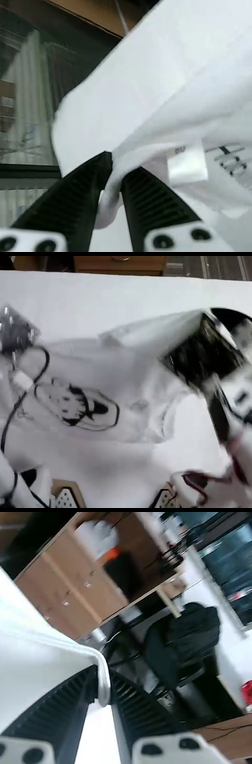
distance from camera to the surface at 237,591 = 2.53 metres
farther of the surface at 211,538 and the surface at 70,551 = the surface at 211,538
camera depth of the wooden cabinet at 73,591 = 1.47 metres
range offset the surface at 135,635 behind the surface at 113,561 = 0.87 metres
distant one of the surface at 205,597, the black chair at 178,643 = the surface at 205,597
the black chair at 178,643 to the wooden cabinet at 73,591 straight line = 1.08 metres
